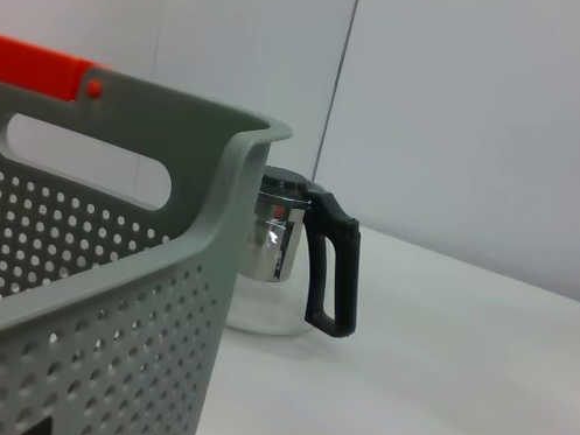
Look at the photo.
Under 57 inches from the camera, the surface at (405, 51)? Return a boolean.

True

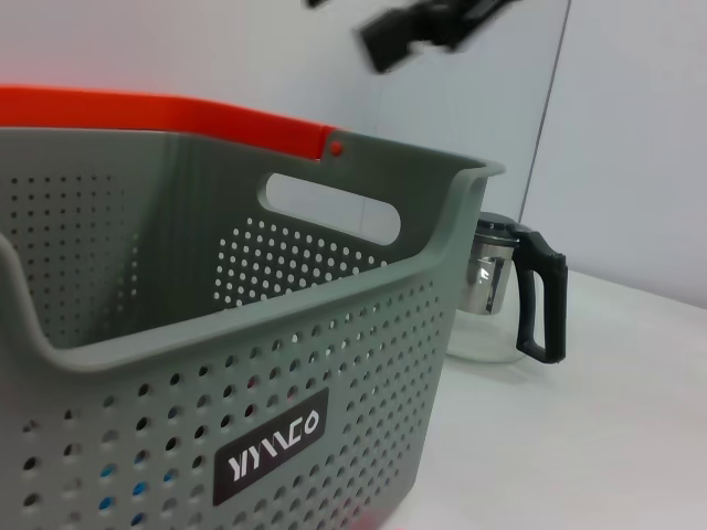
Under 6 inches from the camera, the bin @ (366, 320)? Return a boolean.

False

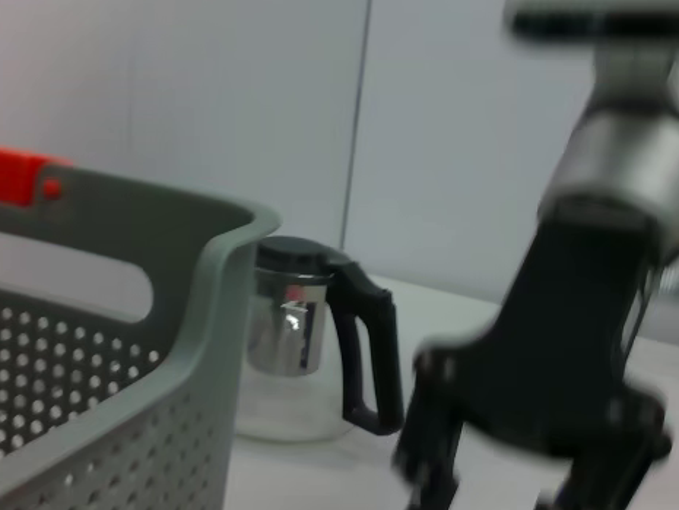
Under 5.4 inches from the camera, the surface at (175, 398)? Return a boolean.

False

